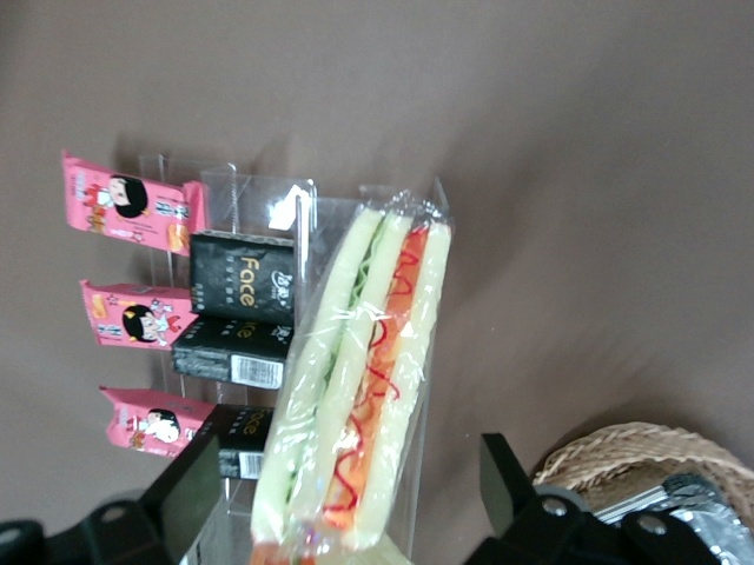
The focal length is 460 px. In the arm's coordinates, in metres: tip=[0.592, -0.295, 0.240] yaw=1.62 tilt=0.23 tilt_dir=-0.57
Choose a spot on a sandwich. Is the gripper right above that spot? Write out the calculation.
Sandwich: at (364, 389)
Going straight down, the gripper lands at: (370, 385)
Gap right in the picture ~ -0.003 m
Gap up in the picture ~ -0.002 m
Picture right, in the arm's axes = (cos(yaw), sin(yaw)) = (cos(1.62), sin(1.62)) = (-0.049, 0.999)
Picture up, in the arm's axes = (-sin(yaw), cos(yaw)) = (-0.999, -0.049)
Move = gap right * picture right + gap up * picture up = -0.003 * (-0.049, 0.999) + (-0.002) * (-0.999, -0.049) = (0.002, -0.003) m
Target = tip + move = (0.592, -0.295) + (0.002, -0.003) = (0.594, -0.298) m
Length of the move = sqrt(0.002**2 + (-0.003)**2) = 0.004 m
Lined up (within 0.02 m)? 0.004 < 0.02, so yes
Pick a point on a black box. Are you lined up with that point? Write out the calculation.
Black box: at (243, 276)
Going straight down, the gripper lands at: (370, 385)
Gap right in the picture ~ -0.094 m
Gap up in the picture ~ 0.018 m
Picture right, in the arm's axes = (cos(yaw), sin(yaw)) = (cos(1.62), sin(1.62)) = (-0.049, 0.999)
Picture up, in the arm's axes = (-sin(yaw), cos(yaw)) = (-0.999, -0.049)
Move = gap right * picture right + gap up * picture up = -0.094 * (-0.049, 0.999) + 0.018 * (-0.999, -0.049) = (-0.013, -0.095) m
Target = tip + move = (0.592, -0.295) + (-0.013, -0.095) = (0.579, -0.390) m
Length of the move = sqrt((-0.013)**2 + (-0.095)**2) = 0.096 m
Lined up (within 0.02 m)? 0.096 >= 0.02, so no
